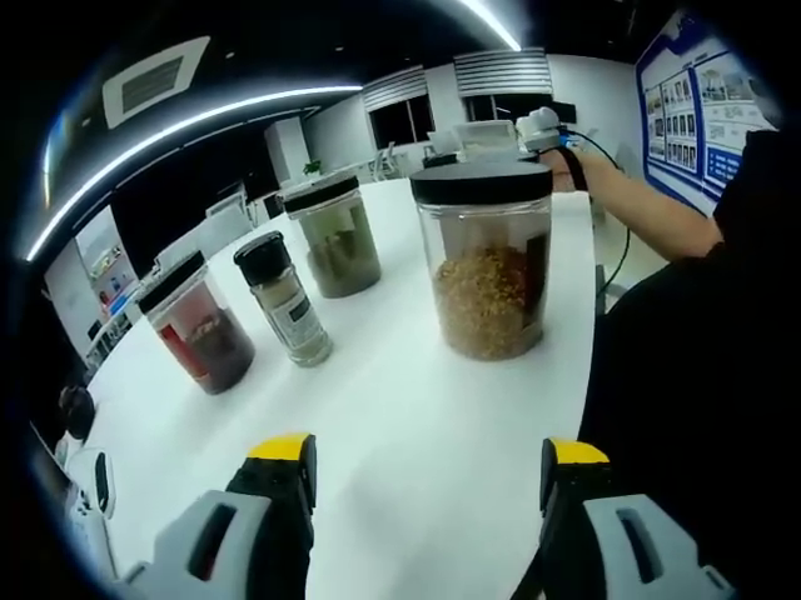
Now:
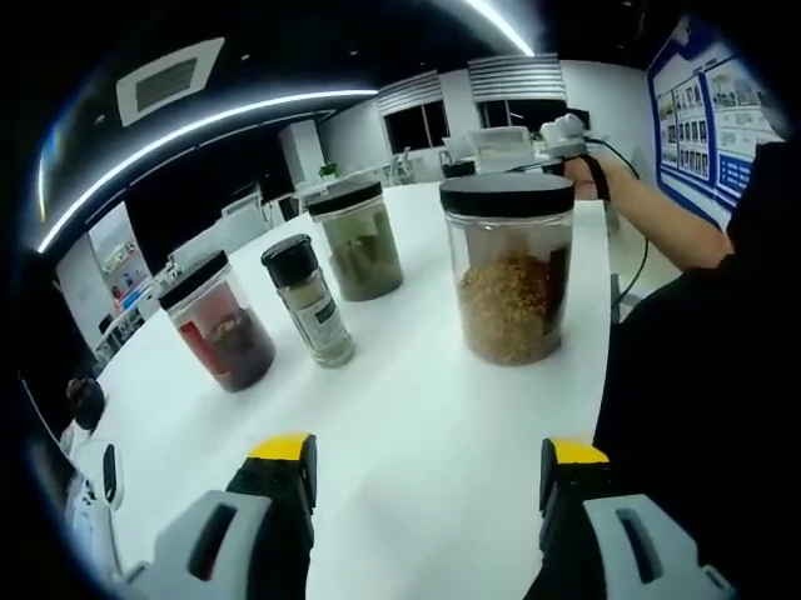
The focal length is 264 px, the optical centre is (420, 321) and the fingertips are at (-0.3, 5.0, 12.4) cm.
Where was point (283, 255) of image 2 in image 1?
[255, 252]
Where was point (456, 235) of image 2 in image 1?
[429, 226]
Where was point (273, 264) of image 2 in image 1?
[245, 262]
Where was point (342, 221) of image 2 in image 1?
[319, 217]
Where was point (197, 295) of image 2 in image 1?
[175, 297]
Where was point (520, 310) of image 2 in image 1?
[496, 302]
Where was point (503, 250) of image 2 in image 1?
[480, 241]
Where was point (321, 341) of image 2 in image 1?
[296, 340]
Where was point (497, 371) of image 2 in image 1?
[476, 367]
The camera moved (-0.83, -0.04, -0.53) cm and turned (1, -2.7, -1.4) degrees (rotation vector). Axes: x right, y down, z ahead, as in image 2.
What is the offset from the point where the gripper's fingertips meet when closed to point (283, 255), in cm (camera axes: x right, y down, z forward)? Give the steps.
Match in image 1: (255, 252)
Lens distortion: too large to triangulate
Estimated depth ≈ 15.6 cm
Right of the camera ≈ -9.1 cm
Down from the camera ≈ -4.4 cm
Offset = (right, down, depth) - fingertips = (-9.1, -4.4, 15.6) - (-0.3, 5.0, 12.4) = (-8.8, -9.4, 3.2) cm
Would closing now pinch that exact spot? no
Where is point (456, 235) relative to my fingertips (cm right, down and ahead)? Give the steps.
Match in image 1: (429, 226)
Lens distortion: too large to triangulate
Estimated depth ≈ 14.5 cm
Right of the camera ≈ 2.1 cm
Down from the camera ≈ -4.9 cm
Offset = (right, down, depth) - fingertips = (2.1, -4.9, 14.5) - (-0.3, 5.0, 12.4) = (2.4, -9.9, 2.1) cm
Would closing now pinch that exact spot? no
